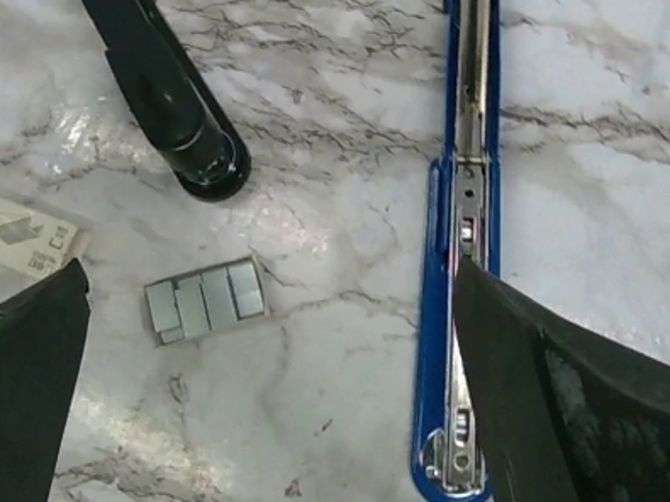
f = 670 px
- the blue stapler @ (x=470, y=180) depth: 29 centimeters
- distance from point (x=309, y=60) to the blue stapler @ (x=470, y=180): 10 centimeters
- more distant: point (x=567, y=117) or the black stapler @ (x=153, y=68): point (x=567, y=117)
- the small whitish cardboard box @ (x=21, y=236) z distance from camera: 31 centimeters
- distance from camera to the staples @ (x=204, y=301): 30 centimeters
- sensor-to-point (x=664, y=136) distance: 31 centimeters
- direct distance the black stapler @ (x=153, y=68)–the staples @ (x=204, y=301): 11 centimeters
